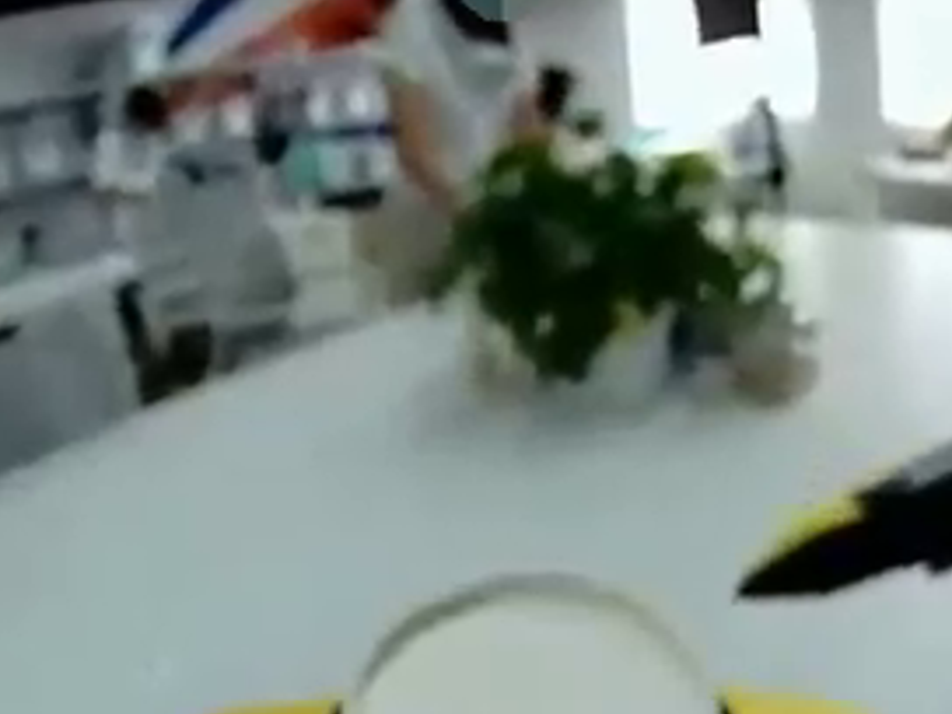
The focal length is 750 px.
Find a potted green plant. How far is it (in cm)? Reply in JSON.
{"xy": [579, 250], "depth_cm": 74.1}
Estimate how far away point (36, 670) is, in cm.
51.0
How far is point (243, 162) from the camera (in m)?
4.770
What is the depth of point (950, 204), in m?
2.767
